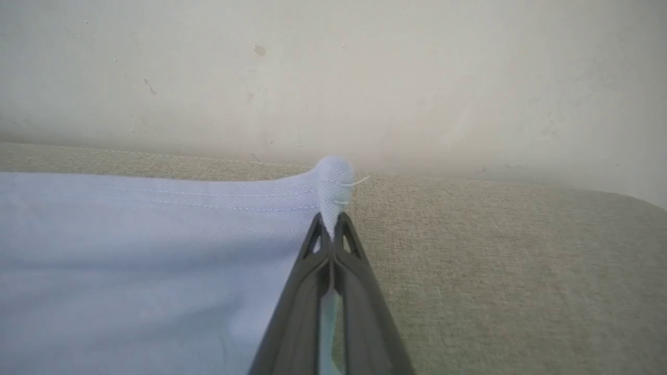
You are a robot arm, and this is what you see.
Tell me how much more distant the spot at (x=194, y=61) is than the spot at (x=588, y=356). Roughly is fine. 0.09 m.
Tell me how much more distant the spot at (x=346, y=62) is than the spot at (x=450, y=220). Roughly is fine. 0.03 m.
Tell me how much more distant the spot at (x=476, y=128) is than the spot at (x=427, y=226). Roughly is fine. 0.08 m.
how far between the spot at (x=427, y=226) and the pale wall @ (x=333, y=78)
Roughly is fine. 0.16 m.
Depth of the pale wall @ (x=333, y=78) from the viewer? Roughly is fine. 0.24 m.
